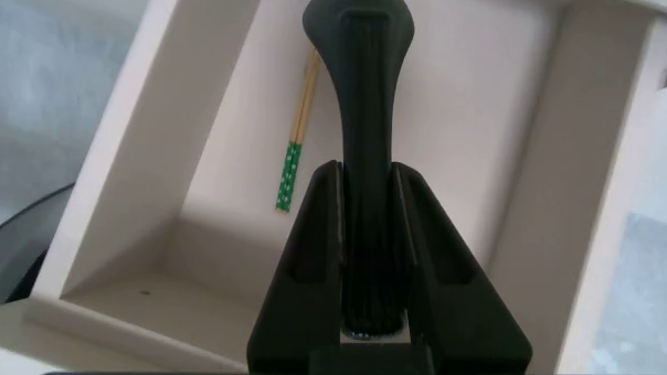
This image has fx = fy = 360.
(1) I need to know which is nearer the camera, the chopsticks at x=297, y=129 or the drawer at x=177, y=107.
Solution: The drawer.
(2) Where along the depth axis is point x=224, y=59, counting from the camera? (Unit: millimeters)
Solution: About 368 mm.
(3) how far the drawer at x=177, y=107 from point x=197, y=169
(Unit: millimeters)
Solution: About 101 mm.
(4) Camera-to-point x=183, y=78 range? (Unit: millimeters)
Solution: About 307 mm.
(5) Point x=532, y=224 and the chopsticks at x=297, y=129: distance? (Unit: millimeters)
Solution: About 257 mm.
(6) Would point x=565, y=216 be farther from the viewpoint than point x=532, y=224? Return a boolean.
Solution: False
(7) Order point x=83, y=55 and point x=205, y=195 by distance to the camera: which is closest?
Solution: Point x=205, y=195.
